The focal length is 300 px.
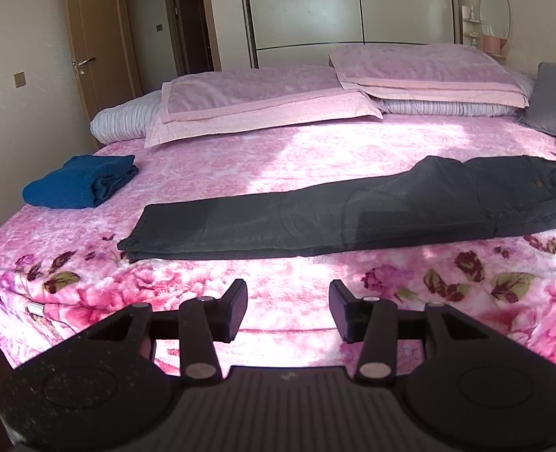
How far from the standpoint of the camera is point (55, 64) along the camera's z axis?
1324 millimetres

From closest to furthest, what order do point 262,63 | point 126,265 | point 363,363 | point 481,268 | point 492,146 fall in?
point 363,363 → point 481,268 → point 126,265 → point 492,146 → point 262,63

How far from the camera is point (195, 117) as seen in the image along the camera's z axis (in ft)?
2.754

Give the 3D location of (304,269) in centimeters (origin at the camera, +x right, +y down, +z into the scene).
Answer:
(3.1, 5.2, 35.5)

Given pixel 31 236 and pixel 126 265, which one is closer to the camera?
pixel 126 265

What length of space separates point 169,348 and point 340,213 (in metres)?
0.287

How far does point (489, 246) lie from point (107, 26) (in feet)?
8.554

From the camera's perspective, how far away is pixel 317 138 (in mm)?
791

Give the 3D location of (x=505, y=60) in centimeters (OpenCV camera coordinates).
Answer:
(132.5, -95.2, 115.2)

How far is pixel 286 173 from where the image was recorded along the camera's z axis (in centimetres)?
61.9

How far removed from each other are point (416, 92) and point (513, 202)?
2.015 feet

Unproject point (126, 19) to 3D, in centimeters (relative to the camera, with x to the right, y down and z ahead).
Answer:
(-132.9, -174.2, 185.5)

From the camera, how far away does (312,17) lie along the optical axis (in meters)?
1.858

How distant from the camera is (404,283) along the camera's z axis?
1.011ft

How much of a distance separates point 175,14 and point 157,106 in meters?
2.875

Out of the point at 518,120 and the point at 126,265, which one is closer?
the point at 126,265

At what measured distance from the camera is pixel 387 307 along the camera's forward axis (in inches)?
3.60

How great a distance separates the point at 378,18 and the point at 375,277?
2.316 meters

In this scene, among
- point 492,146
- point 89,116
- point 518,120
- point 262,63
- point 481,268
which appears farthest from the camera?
point 262,63

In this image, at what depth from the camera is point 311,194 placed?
480 millimetres

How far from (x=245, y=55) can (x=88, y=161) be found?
180.6cm

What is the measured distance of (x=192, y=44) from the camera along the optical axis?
3.040m
